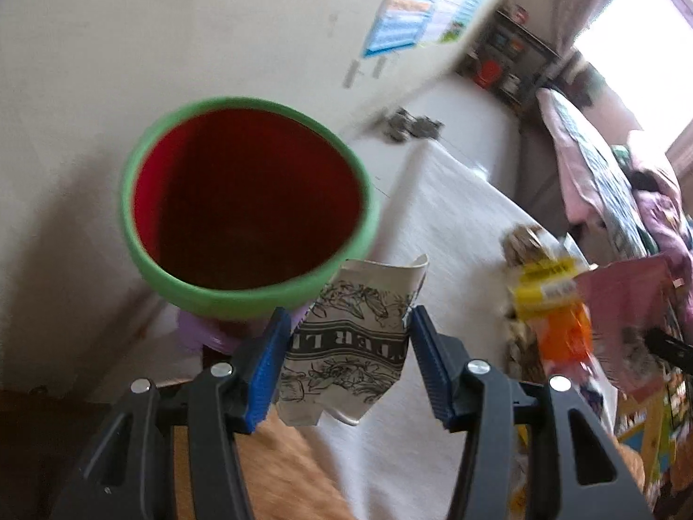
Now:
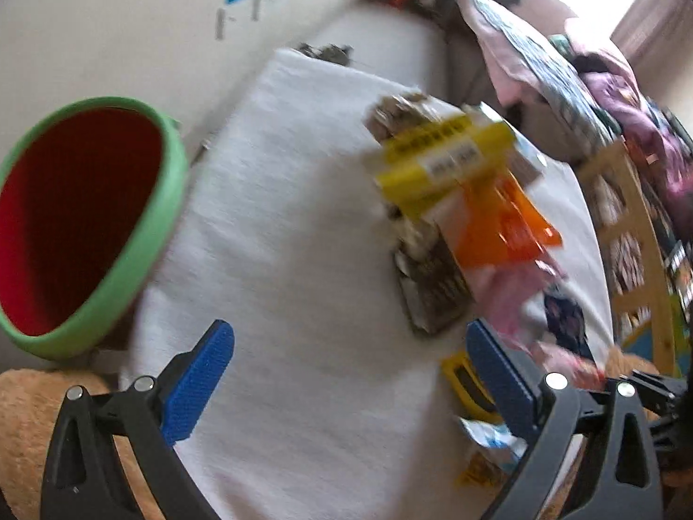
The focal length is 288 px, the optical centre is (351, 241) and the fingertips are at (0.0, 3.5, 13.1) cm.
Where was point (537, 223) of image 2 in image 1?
[589, 337]
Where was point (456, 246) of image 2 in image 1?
[540, 344]
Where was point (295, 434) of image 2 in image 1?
[431, 458]
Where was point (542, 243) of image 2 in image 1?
[590, 351]
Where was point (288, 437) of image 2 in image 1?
[426, 460]
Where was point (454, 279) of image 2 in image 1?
[537, 366]
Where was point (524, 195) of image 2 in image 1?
[586, 316]
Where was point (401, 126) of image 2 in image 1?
[530, 256]
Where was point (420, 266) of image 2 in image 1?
[524, 356]
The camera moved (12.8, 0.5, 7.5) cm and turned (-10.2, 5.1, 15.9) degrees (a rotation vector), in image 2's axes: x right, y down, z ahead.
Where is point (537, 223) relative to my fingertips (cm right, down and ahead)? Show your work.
Same point in image 1: (589, 337)
Lens distortion: too large to triangulate
Depth ≈ 21.2 cm
Right of the camera ≈ 16.1 cm
Down from the camera ≈ -1.6 cm
Offset = (right, down, depth) - fingertips = (16.1, -1.6, 21.2) - (0.0, 3.5, 13.1) = (16.1, -5.1, 8.1) cm
If I closed now, would that point be between the fingertips? no
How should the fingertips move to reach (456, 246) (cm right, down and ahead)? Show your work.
Same point in image 1: (540, 344)
Lens distortion: too large to triangulate
Depth ≈ 22.3 cm
Right of the camera ≈ 8.5 cm
Down from the camera ≈ 0.4 cm
Offset = (right, down, depth) - fingertips = (8.5, 0.4, 22.3) - (0.0, 3.5, 13.1) = (8.5, -3.1, 9.2) cm
If I closed now, would that point be between the fingertips? no
